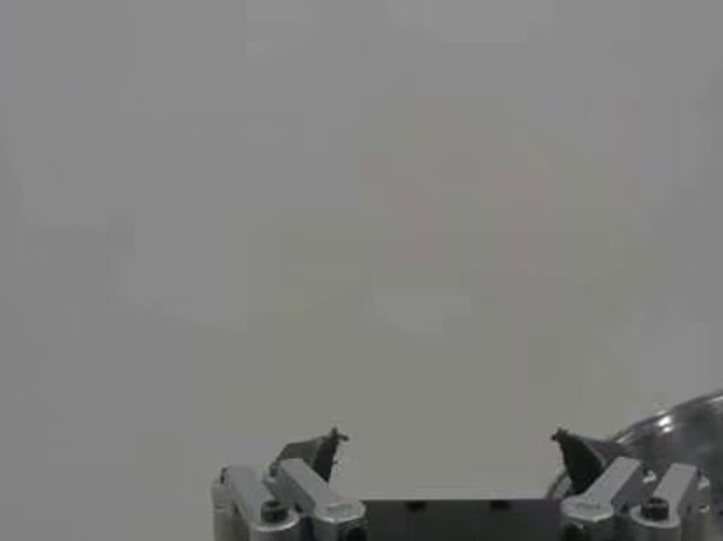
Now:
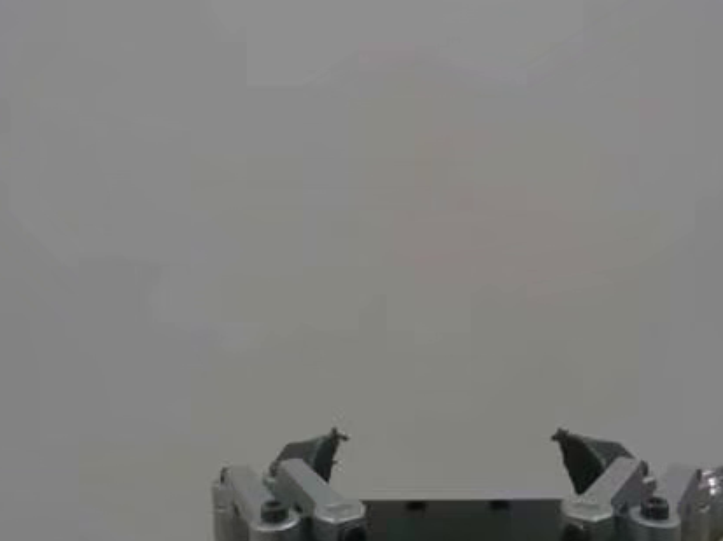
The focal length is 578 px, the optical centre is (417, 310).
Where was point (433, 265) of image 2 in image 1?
[394, 227]
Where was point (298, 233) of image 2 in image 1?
[259, 201]
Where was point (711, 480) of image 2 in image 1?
[665, 418]
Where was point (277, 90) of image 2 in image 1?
[229, 58]
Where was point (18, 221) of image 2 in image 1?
out of view
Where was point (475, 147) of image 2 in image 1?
[429, 110]
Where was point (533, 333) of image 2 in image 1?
[494, 289]
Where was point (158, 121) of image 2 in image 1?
[110, 93]
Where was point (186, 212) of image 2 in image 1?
[145, 185]
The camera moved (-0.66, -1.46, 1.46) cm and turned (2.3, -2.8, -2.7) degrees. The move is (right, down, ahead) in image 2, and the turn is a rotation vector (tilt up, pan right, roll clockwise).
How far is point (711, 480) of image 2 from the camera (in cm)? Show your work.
Same point in image 1: (665, 418)
Lens distortion: small
Corrected for the turn = (665, 418) rotated by (-2.3, 2.8, 2.7) degrees = (695, 458)
Shift in y = 458 − 480 = -22 px
Pixels from centre = 458 − 310 = 148 px
Depth = (focal length × move down − pixels from centre × move ahead) / shift = (578 × (-1.46) − 148 × 1.46) / (-22) = (-843.88 − 216.08) / (-22) = -1059.96 / (-22) = 48.2 cm
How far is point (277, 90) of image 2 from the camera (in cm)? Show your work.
Same point in image 1: (229, 58)
Lens distortion: small
Corrected for the turn = (229, 58) rotated by (-2.3, 2.8, 2.7) degrees = (274, 81)
Shift in y = 81 − 90 = -9 px, too small to triangulate
Estimated depth ≈ 51.7 cm
